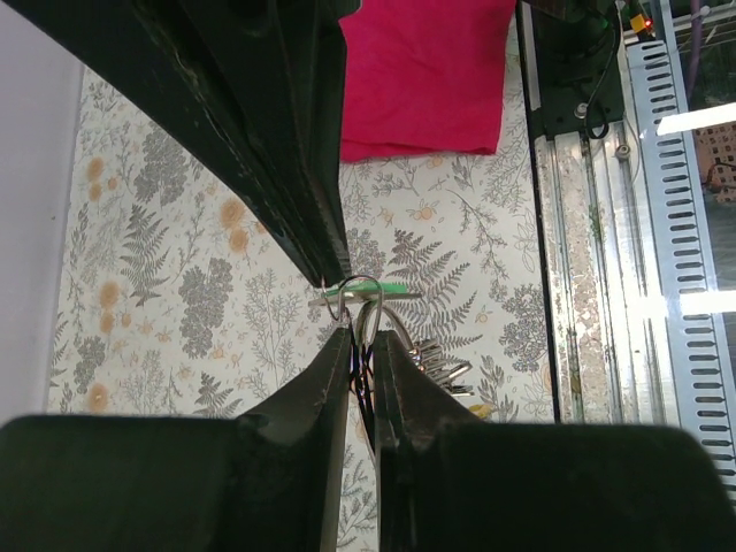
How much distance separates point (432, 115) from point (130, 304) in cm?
47.8

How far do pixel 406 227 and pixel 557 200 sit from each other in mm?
151

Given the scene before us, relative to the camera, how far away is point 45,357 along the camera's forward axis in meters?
0.679

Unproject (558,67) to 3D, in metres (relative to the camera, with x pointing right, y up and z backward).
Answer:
(0.182, 0.209, -0.431)

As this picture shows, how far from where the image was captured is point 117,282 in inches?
25.24

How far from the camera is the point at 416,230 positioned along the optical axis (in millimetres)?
473

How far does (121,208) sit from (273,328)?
0.337m

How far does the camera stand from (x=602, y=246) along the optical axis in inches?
15.78

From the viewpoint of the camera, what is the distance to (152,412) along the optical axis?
57.9cm

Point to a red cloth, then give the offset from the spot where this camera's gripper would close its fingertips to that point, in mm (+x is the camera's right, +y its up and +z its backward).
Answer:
(426, 69), offset (63, 247, -328)

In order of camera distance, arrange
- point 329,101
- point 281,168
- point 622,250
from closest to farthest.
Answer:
point 281,168 < point 329,101 < point 622,250

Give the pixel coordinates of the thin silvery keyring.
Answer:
(361, 301)

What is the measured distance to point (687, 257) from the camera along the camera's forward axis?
0.373 metres

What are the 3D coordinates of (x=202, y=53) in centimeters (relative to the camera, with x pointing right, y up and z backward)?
(-3.5, 4.7, -9.2)

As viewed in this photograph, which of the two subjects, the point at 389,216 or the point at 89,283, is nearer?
the point at 389,216

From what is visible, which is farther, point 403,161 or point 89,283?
point 89,283

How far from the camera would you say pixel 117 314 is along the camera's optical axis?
2.068 ft

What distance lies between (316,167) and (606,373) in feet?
1.165

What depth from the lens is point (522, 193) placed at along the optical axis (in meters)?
0.436

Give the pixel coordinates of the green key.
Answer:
(386,290)
